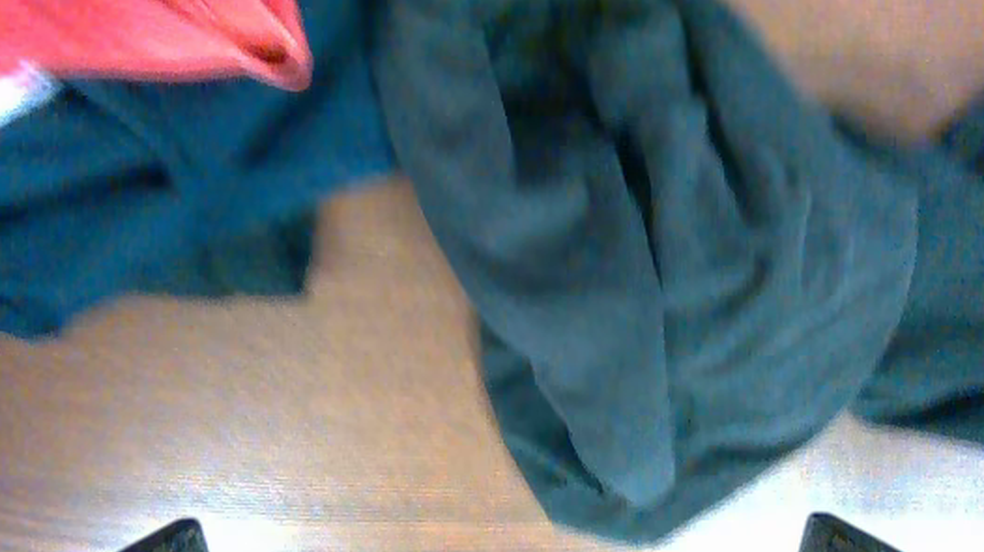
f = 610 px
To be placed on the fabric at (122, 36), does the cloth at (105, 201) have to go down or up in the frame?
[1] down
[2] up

2

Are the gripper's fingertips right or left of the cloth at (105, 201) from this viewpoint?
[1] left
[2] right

2

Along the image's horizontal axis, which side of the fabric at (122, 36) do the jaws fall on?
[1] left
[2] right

2

